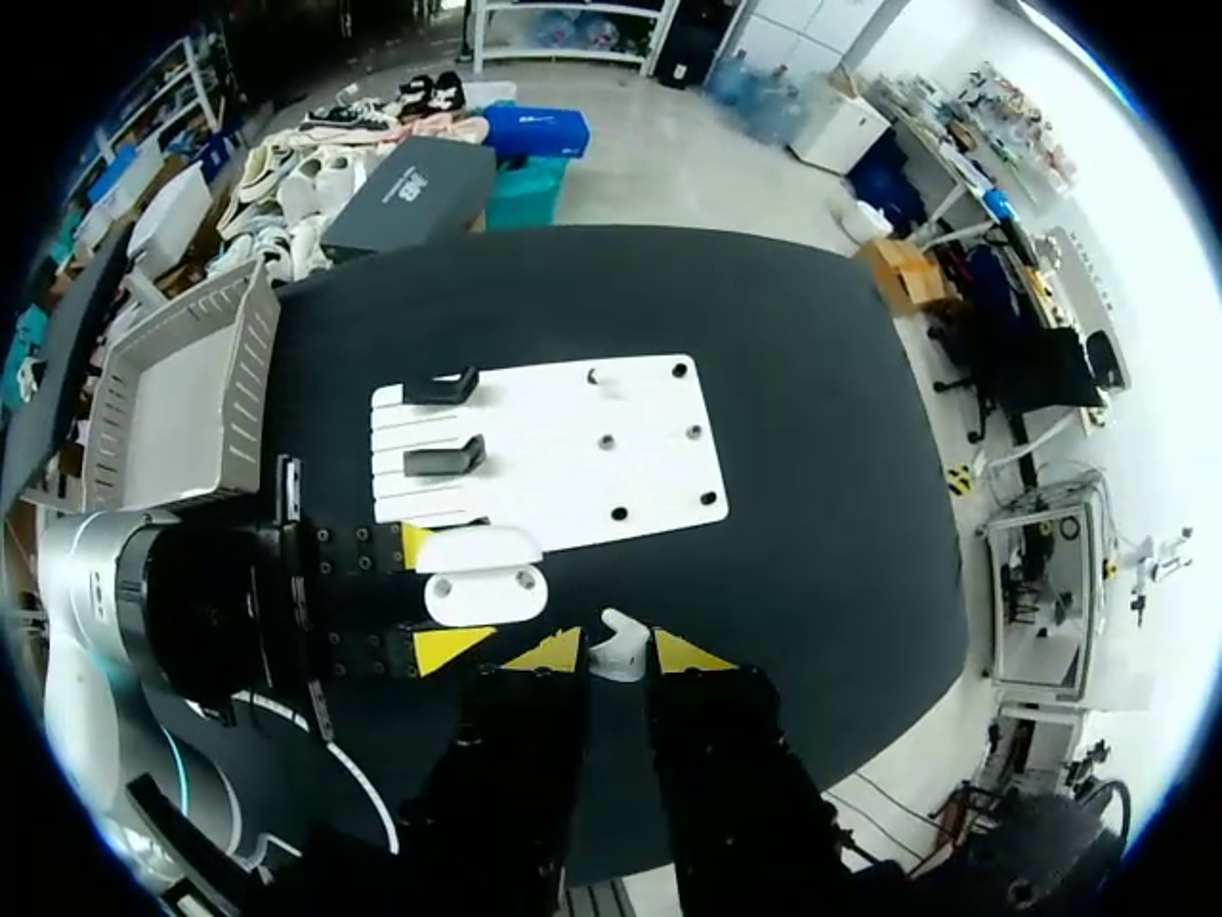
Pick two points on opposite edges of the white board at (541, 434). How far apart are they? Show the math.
True span ≈ 15.7 cm
Endpoints: (533, 367), (557, 549)
Span in the image = √((557 - 533)² + (549 - 367)²) = 184 px
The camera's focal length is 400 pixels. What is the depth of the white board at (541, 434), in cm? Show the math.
Distance from the camera = focal length × true span / span in the image = 400 × 15.7 / 184 = 34.1 cm
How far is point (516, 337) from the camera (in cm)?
34.8
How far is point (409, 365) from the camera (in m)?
0.323
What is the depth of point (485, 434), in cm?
31.7
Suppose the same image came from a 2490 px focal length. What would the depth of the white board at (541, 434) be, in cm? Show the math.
Distance from the camera = focal length × true span / span in the image = 2490 × 15.7 / 184 = 212.5 cm
